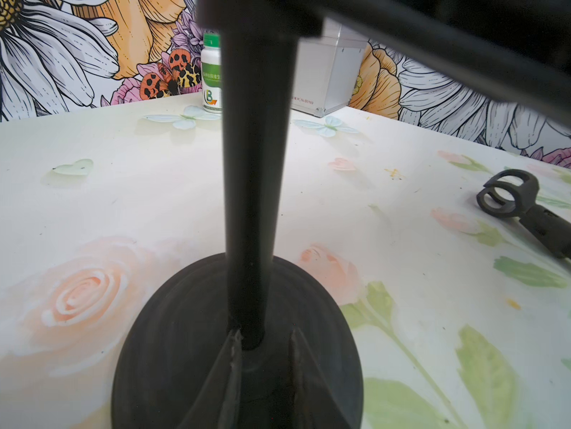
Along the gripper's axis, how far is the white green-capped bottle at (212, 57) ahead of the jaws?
approx. 377 millimetres
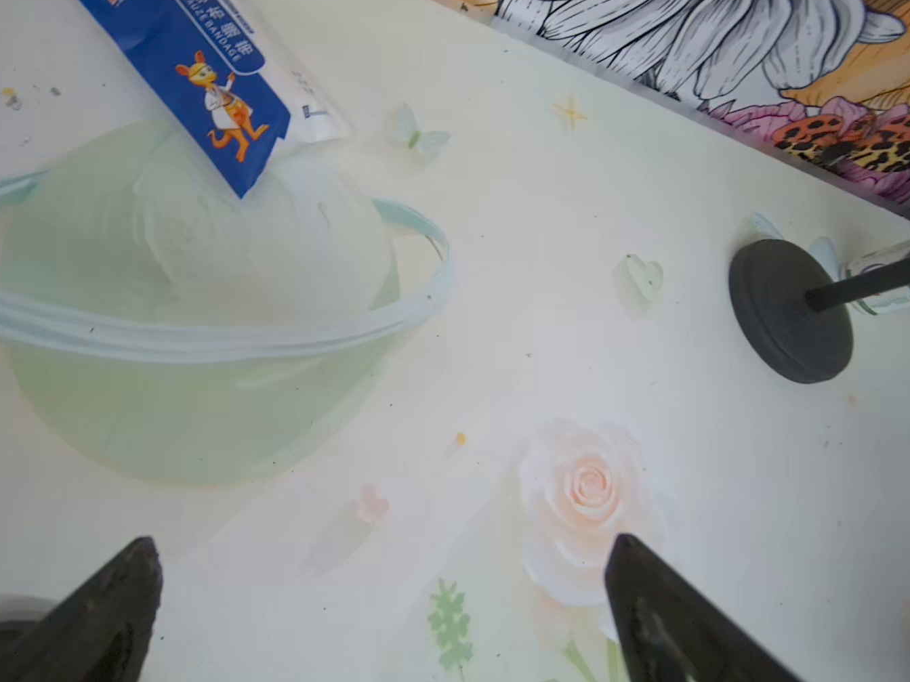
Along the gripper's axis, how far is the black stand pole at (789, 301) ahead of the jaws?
approx. 272 millimetres
